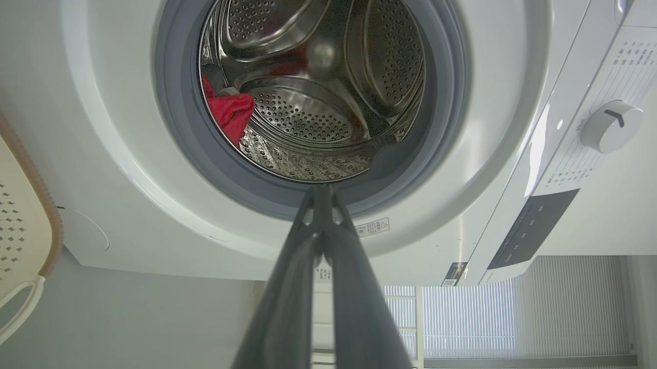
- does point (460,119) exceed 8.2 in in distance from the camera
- yes
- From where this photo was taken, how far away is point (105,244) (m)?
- It's about 0.414 m away.
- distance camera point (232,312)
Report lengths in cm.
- Somewhere near 124.0 cm.
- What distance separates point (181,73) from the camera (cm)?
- Looks like 28.1 cm.
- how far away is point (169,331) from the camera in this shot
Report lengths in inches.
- Roughly 30.5 in.
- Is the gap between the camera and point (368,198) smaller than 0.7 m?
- yes
